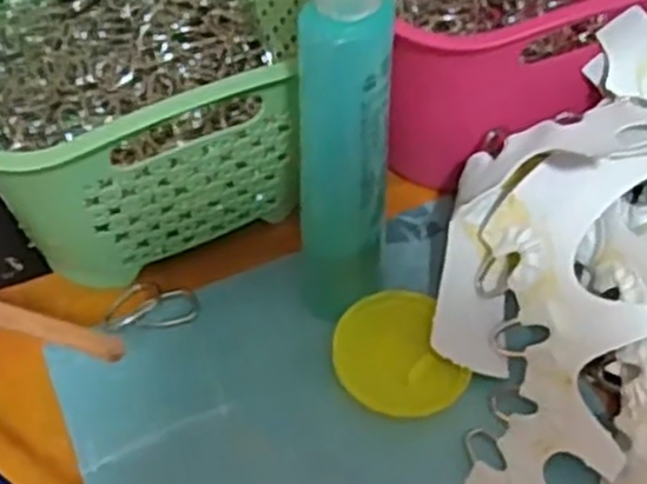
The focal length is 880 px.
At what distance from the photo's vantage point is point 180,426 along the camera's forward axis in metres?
0.405

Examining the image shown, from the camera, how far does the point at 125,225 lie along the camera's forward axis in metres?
0.409

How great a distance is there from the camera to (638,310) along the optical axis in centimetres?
38.8

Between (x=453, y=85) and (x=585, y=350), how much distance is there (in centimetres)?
13.6

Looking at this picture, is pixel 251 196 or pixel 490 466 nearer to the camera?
pixel 490 466

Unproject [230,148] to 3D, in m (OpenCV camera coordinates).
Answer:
(-0.042, -0.042, 0.397)

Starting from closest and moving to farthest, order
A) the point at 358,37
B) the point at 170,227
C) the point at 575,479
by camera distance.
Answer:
the point at 358,37, the point at 575,479, the point at 170,227

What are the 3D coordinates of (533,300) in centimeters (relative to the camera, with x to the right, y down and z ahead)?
(9.7, 2.8, 40.8)

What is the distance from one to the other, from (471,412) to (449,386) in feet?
0.051

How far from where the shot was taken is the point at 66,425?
16.02 inches

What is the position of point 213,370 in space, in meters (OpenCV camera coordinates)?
(-0.053, 0.062, 0.421)

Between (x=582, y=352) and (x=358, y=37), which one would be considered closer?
(x=358, y=37)

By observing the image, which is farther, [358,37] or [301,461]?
[301,461]

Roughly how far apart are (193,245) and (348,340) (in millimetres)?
94

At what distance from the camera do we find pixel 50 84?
1.626 ft

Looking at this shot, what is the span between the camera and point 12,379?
42.1 cm

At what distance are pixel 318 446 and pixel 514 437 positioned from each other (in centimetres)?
8.9

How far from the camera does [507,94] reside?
0.410m

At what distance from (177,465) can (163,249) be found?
109 millimetres

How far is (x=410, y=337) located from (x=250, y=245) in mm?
103

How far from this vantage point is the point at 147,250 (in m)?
0.432

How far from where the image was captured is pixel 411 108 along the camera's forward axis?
445 millimetres

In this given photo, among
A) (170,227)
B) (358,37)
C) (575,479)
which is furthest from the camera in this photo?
(170,227)
